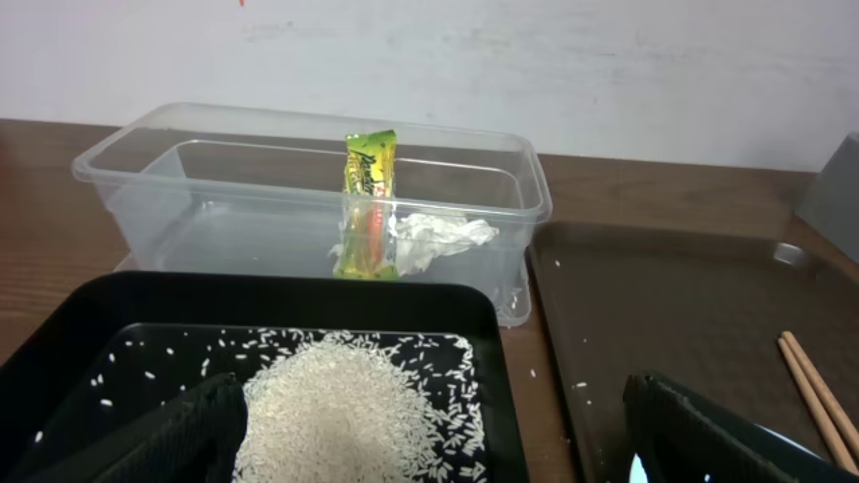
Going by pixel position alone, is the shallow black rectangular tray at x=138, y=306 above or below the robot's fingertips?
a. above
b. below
a. above

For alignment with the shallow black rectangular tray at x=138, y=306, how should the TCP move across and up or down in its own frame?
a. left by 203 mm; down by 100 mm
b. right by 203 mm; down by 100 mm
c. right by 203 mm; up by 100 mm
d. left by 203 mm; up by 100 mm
a. left by 203 mm; down by 100 mm

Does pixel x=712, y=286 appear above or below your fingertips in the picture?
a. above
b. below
a. above

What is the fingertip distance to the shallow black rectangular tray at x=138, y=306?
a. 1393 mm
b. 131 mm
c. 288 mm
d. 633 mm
c. 288 mm

